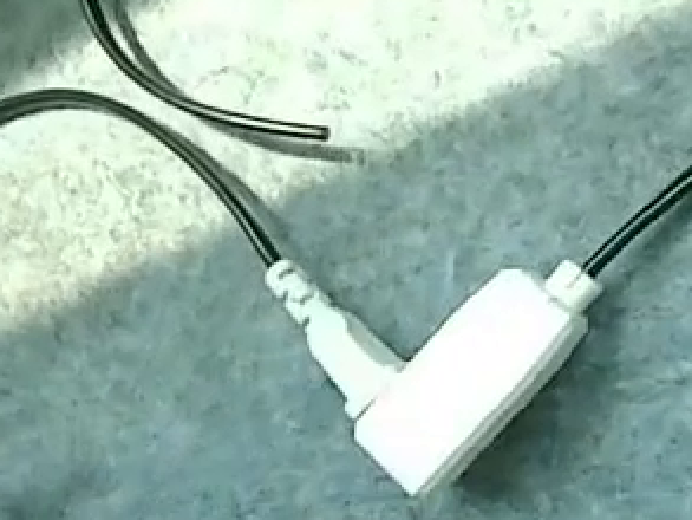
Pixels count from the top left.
Input: how far away is pixel (x=173, y=251) from the white block near (x=468, y=381)
Reply in plain English.
Output: The straight-line distance between the white block near (x=468, y=381) and pixel (x=173, y=251) is 3.3 inches.
Input: depth of the white block near (x=468, y=381)
Reply in plain English.
Output: From the lens, the white block near (x=468, y=381) is about 8.4 inches away.
Input: Calculate the distance from pixel (x=27, y=490) to pixel (x=409, y=287). Reply in plain English.
Output: The straight-line distance between pixel (x=27, y=490) and pixel (x=409, y=287) is 4.6 inches.
Input: Quick one: depth of pixel (x=27, y=490)? Reply in plain English.
Output: Pixel (x=27, y=490) is at a depth of 11.0 inches.
